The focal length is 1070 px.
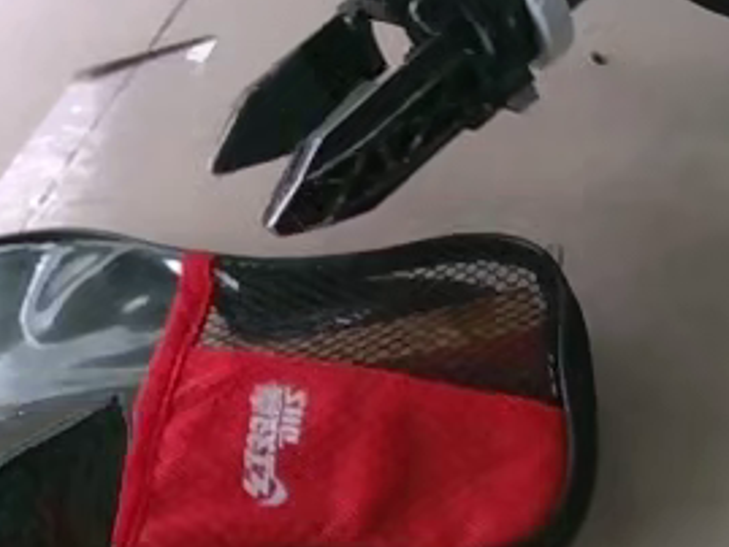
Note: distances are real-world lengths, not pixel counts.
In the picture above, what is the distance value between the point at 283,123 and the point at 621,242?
0.12 m

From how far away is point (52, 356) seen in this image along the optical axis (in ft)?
1.07

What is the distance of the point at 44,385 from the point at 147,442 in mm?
59

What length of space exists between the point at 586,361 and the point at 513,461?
0.04 m

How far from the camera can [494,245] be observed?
31.5 cm

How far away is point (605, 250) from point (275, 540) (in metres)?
0.16

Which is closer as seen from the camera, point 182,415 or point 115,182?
point 182,415

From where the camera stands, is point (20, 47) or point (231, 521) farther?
point (20, 47)

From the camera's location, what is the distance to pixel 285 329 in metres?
0.31

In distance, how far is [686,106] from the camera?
42.2cm

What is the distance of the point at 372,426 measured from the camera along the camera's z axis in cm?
26.6

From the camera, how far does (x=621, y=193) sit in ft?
1.24

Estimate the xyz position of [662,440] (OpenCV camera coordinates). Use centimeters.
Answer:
(8.1, 4.5, 28.6)

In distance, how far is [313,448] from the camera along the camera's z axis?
26.4 cm

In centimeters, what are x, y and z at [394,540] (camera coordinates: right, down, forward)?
(0.7, 6.3, 24.7)

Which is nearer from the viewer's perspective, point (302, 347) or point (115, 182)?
point (302, 347)

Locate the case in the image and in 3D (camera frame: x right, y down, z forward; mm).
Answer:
[331, 453], at (-8, 45, 262)

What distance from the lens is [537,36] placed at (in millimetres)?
306
